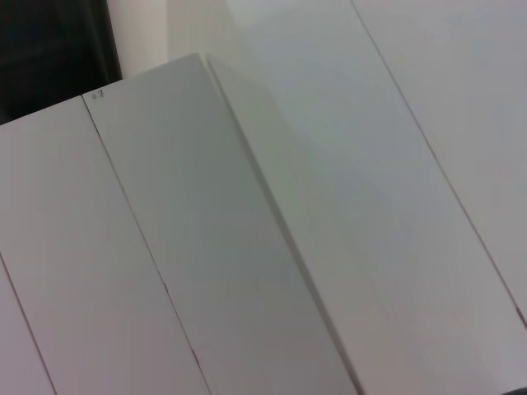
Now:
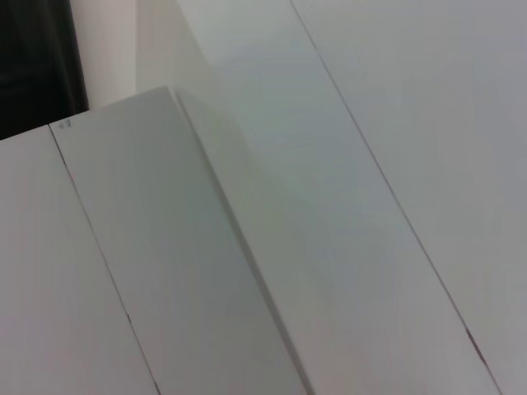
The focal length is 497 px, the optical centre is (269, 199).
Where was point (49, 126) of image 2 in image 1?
[82, 97]
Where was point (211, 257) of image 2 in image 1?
[245, 228]
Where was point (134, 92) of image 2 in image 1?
[166, 60]
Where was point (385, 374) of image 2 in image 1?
[426, 349]
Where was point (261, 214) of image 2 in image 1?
[295, 184]
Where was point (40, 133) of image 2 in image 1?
[73, 105]
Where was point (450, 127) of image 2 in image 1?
[506, 91]
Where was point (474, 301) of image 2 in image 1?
out of view
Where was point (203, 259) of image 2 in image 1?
[238, 230]
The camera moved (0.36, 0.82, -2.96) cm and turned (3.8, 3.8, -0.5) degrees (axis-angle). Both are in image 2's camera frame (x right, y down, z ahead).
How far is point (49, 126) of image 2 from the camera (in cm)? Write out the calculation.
In image 1: (82, 97)
Lens distortion: small
Corrected for the turn = (82, 97) rotated by (-3.8, -3.8, 0.5) degrees = (47, 127)
Shift in x = 47 - 49 = -2 px, too small to triangulate
Depth by eye: about 153.3 cm
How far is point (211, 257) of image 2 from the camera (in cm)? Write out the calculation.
In image 1: (245, 228)
Lens distortion: small
Corrected for the turn = (245, 228) rotated by (-3.8, -3.8, 0.5) degrees = (211, 261)
Shift in y = 261 - 257 = 4 px, too small to triangulate
Depth by eye: about 149.7 cm
